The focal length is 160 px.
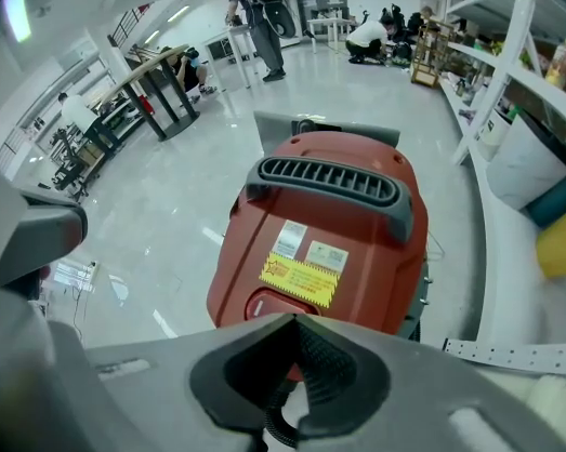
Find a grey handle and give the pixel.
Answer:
[330, 185]

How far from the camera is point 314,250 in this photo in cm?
12.7

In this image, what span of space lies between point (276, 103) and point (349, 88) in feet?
2.301

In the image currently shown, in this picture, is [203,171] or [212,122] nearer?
[203,171]

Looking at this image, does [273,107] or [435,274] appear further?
[273,107]

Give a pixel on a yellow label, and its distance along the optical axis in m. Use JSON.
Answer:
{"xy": [298, 276], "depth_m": 0.122}

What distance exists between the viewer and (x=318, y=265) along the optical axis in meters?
0.121

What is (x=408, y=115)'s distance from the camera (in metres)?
0.855

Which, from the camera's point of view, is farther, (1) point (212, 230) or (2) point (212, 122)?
(2) point (212, 122)

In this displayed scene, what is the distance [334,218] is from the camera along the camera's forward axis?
13.0cm

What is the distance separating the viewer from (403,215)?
3.47 inches

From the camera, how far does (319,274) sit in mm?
119

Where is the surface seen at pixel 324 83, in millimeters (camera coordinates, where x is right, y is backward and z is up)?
(384, -1337, 1450)

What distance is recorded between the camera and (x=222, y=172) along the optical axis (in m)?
0.885

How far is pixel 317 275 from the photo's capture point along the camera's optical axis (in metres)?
0.119

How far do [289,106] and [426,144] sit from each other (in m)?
1.022

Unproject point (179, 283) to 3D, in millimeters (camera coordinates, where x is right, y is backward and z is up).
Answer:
(-442, -613, -238)

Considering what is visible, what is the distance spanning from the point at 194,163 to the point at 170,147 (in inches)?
24.01

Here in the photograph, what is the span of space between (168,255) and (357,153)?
0.855 m
